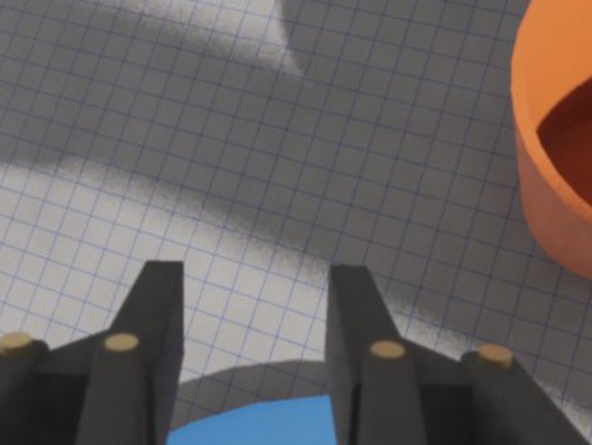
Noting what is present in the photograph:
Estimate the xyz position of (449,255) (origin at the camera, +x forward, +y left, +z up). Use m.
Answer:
(0.281, -0.054, -0.012)

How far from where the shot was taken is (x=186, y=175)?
0.305 m

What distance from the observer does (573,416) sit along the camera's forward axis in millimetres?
263

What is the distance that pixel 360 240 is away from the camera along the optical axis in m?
0.288

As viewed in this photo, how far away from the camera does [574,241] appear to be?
8.30 inches

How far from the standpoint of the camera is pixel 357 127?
0.976 ft

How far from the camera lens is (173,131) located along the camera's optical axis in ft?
1.016

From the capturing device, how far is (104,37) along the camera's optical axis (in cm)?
32.4

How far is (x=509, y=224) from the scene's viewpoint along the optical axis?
0.920ft

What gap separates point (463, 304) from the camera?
27.7 cm
